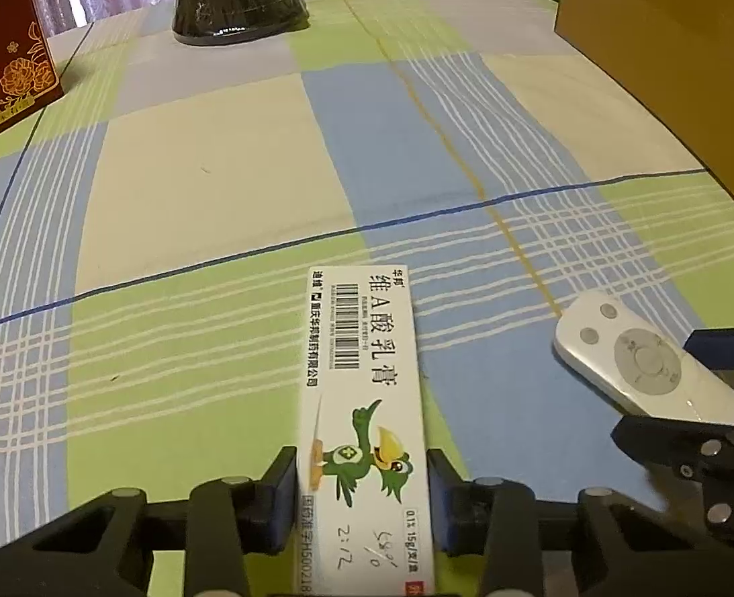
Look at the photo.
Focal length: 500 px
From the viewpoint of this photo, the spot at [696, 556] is 2in away.
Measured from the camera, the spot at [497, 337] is 8in away.
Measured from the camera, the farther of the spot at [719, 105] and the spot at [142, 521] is the spot at [719, 105].
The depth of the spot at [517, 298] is 8in.
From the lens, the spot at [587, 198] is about 10in away.
